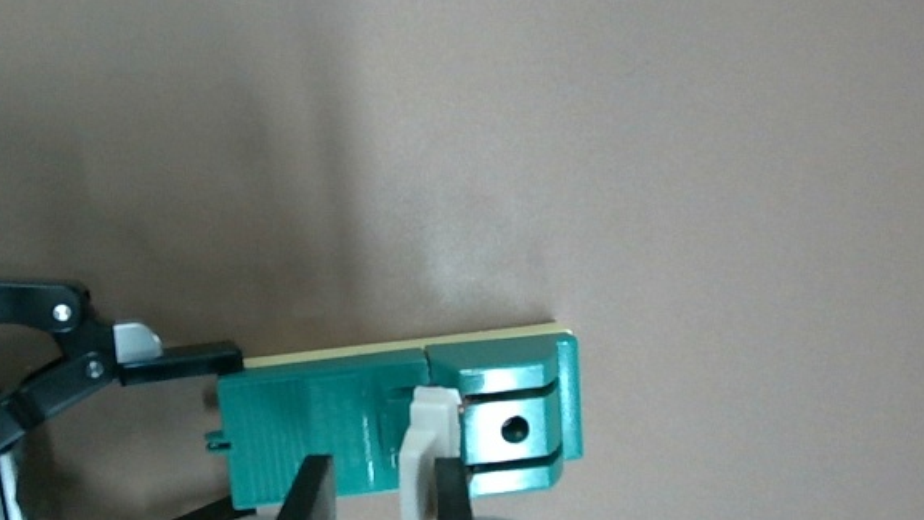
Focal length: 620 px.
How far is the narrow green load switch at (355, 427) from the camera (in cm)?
20.7
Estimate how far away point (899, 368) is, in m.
0.254
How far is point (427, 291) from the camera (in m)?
0.230
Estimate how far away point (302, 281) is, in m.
0.225
